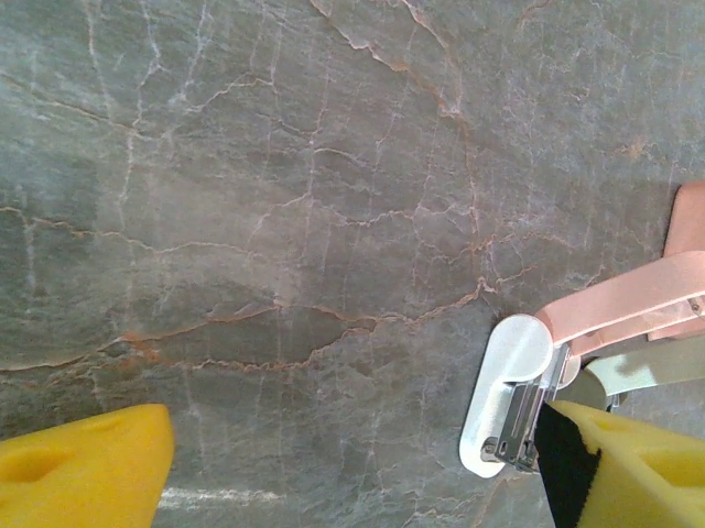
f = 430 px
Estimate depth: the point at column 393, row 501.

roughly 153mm

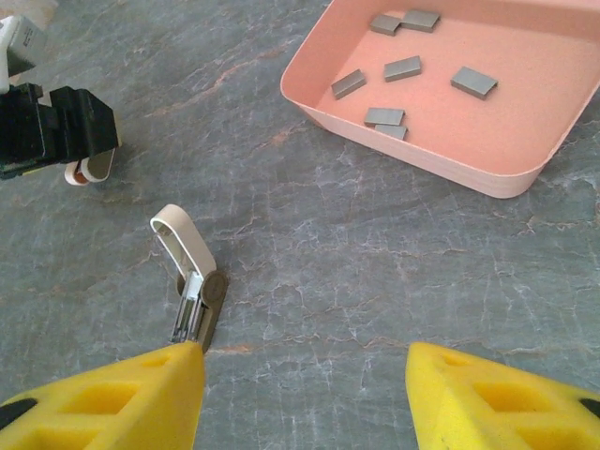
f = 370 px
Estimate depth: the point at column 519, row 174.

roughly 173mm

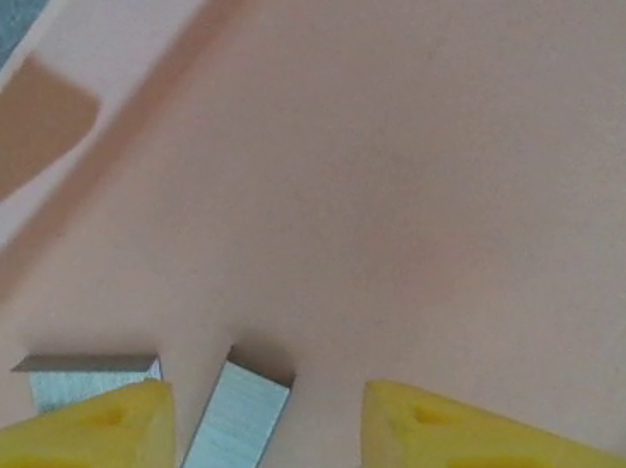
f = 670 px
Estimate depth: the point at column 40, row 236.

roughly 118mm

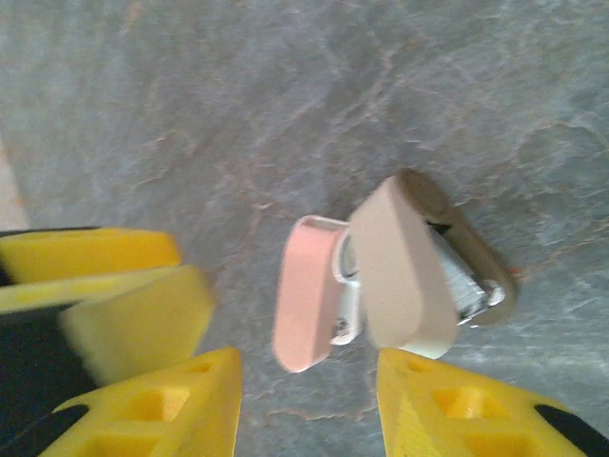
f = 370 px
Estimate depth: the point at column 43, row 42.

roughly 341mm

